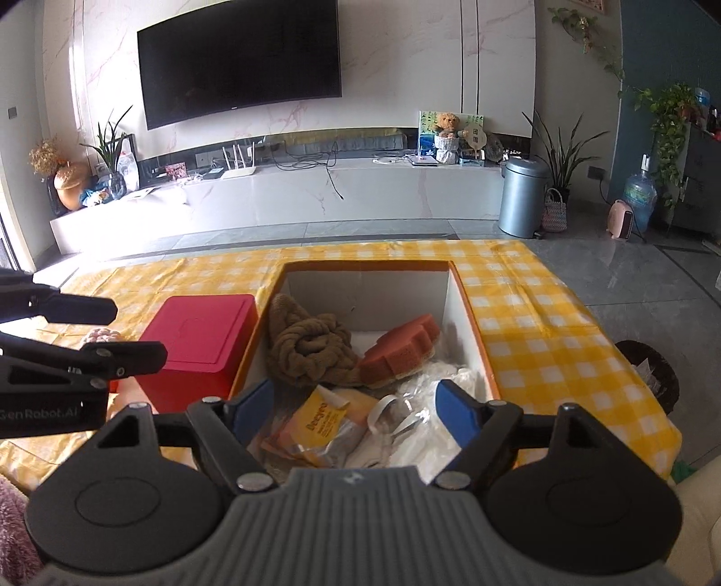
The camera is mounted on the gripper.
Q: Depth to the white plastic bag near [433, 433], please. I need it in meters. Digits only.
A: 0.264
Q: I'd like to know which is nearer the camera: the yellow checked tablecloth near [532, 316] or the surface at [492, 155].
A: yellow checked tablecloth near [532, 316]
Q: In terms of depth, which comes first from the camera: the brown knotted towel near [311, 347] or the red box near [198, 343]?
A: red box
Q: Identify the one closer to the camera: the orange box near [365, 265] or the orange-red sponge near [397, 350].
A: orange-red sponge
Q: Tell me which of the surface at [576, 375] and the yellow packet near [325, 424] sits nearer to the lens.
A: yellow packet near [325, 424]
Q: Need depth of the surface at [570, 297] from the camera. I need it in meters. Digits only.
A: 0.514
